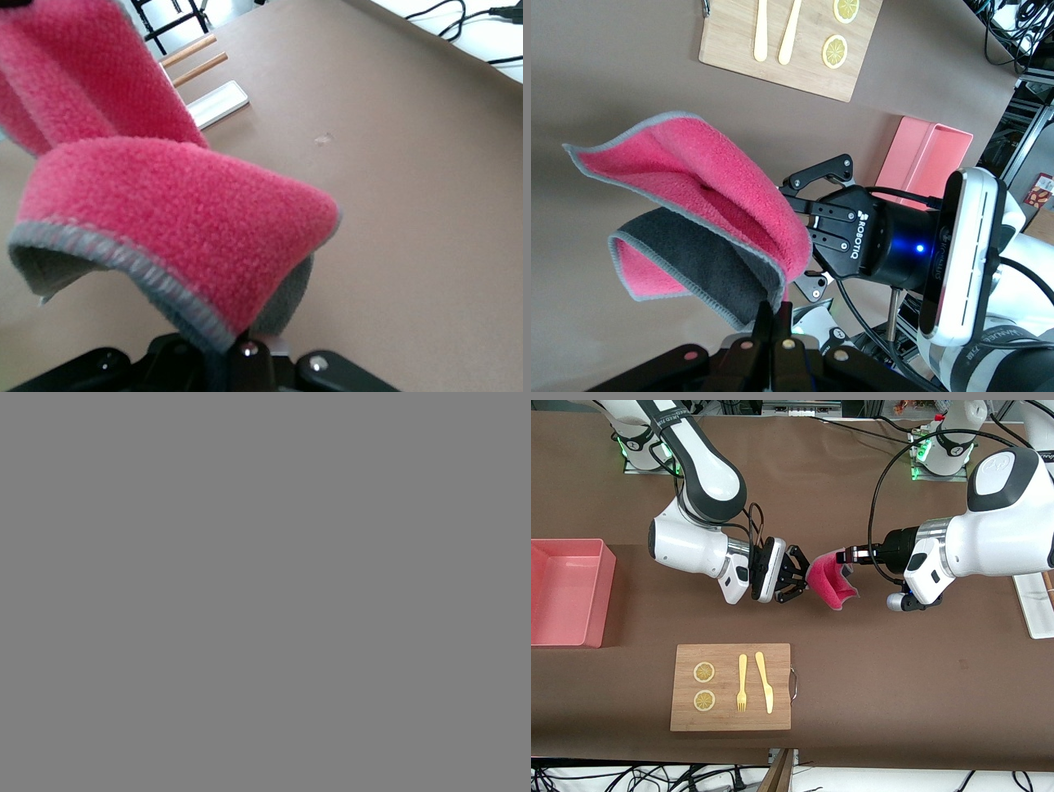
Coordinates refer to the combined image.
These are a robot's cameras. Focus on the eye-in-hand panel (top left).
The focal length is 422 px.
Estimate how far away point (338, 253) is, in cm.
51.0
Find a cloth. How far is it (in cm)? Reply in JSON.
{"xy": [167, 213], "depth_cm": 10.9}
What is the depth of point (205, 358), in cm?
11.7
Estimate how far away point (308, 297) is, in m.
0.482
